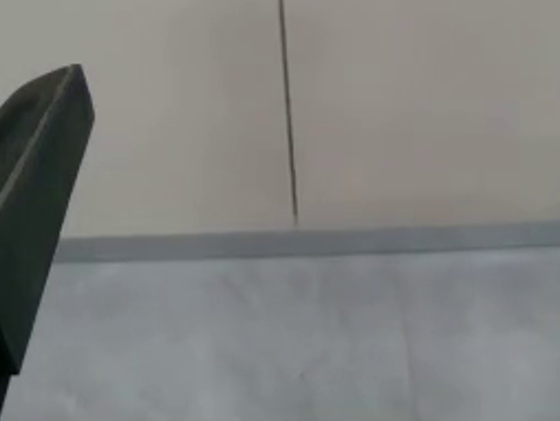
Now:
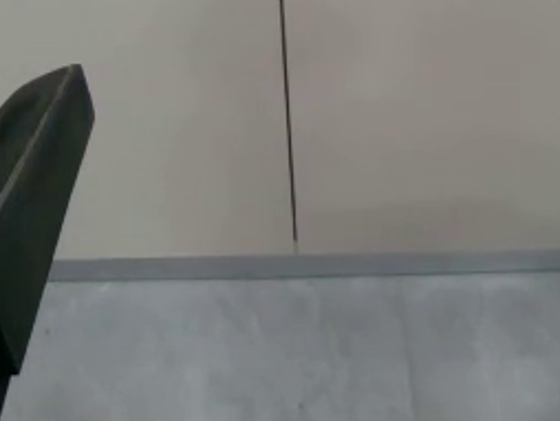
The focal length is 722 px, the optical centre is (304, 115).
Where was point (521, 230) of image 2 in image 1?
[512, 205]
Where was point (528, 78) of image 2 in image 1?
[514, 54]
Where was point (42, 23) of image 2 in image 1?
[54, 4]
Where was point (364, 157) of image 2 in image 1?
[360, 133]
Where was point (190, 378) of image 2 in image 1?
[195, 350]
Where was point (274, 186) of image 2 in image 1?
[274, 162]
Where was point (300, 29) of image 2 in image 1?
[298, 8]
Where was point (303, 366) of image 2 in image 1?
[303, 339]
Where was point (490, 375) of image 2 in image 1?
[484, 346]
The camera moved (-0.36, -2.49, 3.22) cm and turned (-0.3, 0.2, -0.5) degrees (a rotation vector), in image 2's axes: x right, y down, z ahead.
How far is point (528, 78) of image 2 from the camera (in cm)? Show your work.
In image 1: (514, 54)
Lens distortion: small
Without the rotation = (514, 54) rotated by (0.3, -0.2, 0.5) degrees = (512, 52)
Disparity in y = 52 - 78 = -26 px
Pixels from centre = 52 - 115 = -63 px
Depth = (focal length × move down - pixels from centre × move ahead) / disparity = (722 × (-2.49) - (-63) × 3.22) / (-26) = (-1797.78 - (-202.86)) / (-26) = -1594.92 / (-26) = 61.3 cm
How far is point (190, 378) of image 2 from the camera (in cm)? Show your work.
In image 1: (195, 350)
Lens distortion: small
Without the rotation = (195, 350) rotated by (0.3, -0.2, 0.5) degrees = (191, 345)
Disparity in y = 345 - 378 = -33 px
Pixels from centre = 345 - 115 = 230 px
Depth = (focal length × move down - pixels from centre × move ahead) / disparity = (722 × (-2.49) - 230 × 3.22) / (-33) = (-1797.78 - 740.6) / (-33) = -2538.38 / (-33) = 76.9 cm
